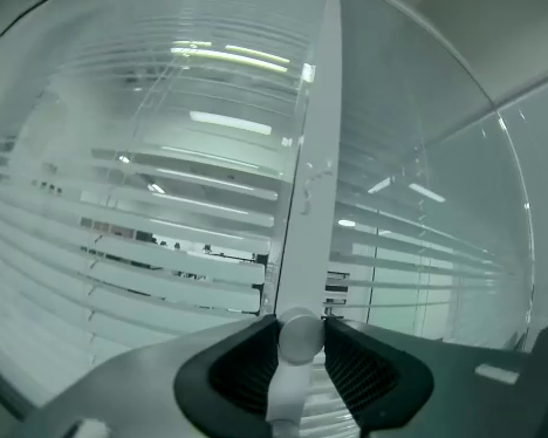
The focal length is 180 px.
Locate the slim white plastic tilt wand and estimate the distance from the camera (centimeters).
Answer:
(288,394), 9.4 centimeters

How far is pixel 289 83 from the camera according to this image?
16.9 centimetres

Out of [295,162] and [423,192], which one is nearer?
[295,162]

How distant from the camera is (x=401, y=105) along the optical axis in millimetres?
218

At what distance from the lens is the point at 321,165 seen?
0.432ft

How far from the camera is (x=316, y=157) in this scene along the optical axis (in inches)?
5.24

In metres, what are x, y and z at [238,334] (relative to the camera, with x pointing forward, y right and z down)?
(0.076, -0.019, 0.055)

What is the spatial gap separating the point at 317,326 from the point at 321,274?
0.114 ft

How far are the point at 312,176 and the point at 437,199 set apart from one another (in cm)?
22.0

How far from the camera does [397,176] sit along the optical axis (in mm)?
185

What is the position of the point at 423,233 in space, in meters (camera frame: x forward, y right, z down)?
(0.178, 0.190, 0.016)

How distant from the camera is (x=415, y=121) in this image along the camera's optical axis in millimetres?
218

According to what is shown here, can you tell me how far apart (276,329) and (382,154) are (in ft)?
0.712

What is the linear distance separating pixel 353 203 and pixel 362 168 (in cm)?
4.5

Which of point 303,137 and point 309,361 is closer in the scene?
point 309,361

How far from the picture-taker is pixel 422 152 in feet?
0.676

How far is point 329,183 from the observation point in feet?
0.425
